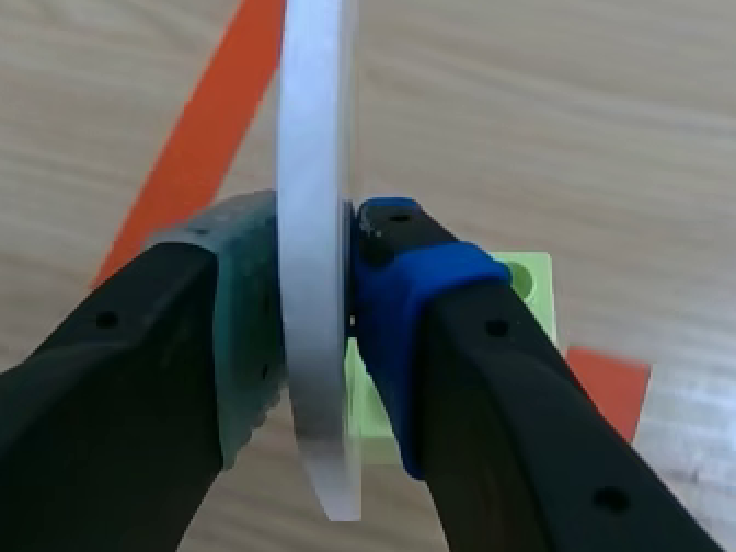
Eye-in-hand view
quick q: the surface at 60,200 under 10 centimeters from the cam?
No
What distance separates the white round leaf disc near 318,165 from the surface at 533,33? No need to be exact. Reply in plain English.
The distance separating the white round leaf disc near 318,165 and the surface at 533,33 is roughly 17 centimeters.
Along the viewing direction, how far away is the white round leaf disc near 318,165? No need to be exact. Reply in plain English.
The white round leaf disc near 318,165 lies at roughly 9 centimeters from the camera.
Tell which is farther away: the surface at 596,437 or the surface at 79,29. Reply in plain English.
In this photo, of the surface at 596,437 and the surface at 79,29, the more distant one is the surface at 79,29.
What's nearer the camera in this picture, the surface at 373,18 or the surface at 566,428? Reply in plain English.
For the surface at 373,18 versus the surface at 566,428, closer to the camera is the surface at 566,428.
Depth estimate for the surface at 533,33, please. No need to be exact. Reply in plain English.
In camera coordinates, the surface at 533,33 has a depth of 24 centimeters.
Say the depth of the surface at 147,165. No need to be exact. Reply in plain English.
The distance between the lens and the surface at 147,165 is 23 centimeters.
